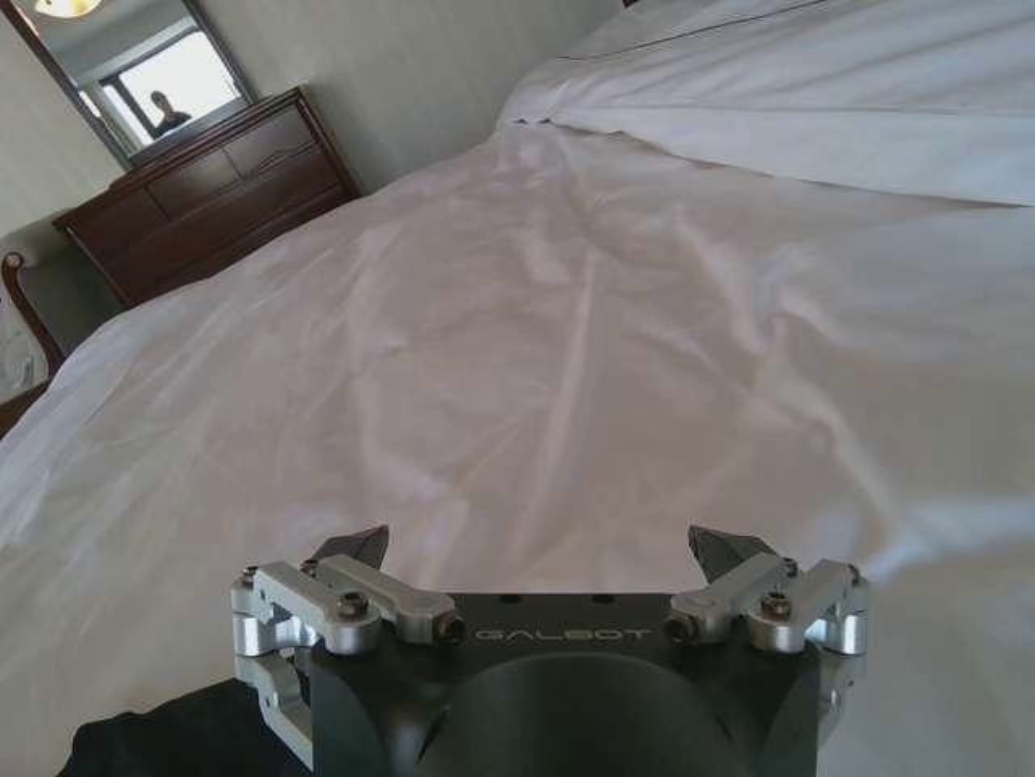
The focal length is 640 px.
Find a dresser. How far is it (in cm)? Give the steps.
Location: (191, 211)
Opposite edges: (94, 263), (329, 138)
Size in pixels = √((329 − 94)² + (263 − 138)²) = 266 px
Physical size ≈ 111.3 cm
Distance = focal length × physical size ÷ size in pixels = 640 × 111.3 ÷ 266 = 267.8 cm
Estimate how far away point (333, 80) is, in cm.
292.2
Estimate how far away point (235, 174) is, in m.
2.600
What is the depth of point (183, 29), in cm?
270.3
